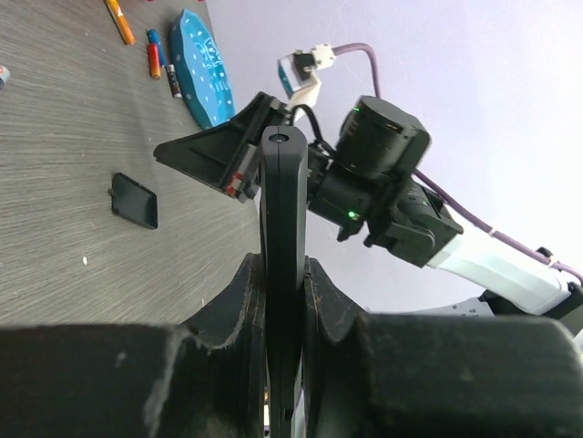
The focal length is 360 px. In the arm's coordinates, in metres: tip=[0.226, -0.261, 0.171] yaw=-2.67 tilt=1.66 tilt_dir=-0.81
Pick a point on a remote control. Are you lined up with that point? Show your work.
Remote control: at (284, 192)
Where the gripper would land if lowered straight down: left of the image
Error right in the image ≈ -0.049 m, after correcting for the viewing angle (in raw pixels, the point is right of the landing spot)
Error up in the image ≈ -0.032 m
Image right, in the arm's axes = (cos(yaw), sin(yaw)) = (cos(-2.67), sin(-2.67)) = (-0.891, -0.454)
Image up, in the arm's axes = (-sin(yaw), cos(yaw)) = (0.454, -0.891)
Move = error right × image right + error up × image up = -0.049 × (-0.891, -0.454) + (-0.032) × (0.454, -0.891) = (0.029, 0.051) m
Goal = tip + move = (0.226, -0.261) + (0.029, 0.051) = (0.255, -0.210) m
Length of the move = √(0.029² + 0.051²) = 0.059 m
Lined up (within 0.02 m)? 0.059 ≥ 0.02, so no
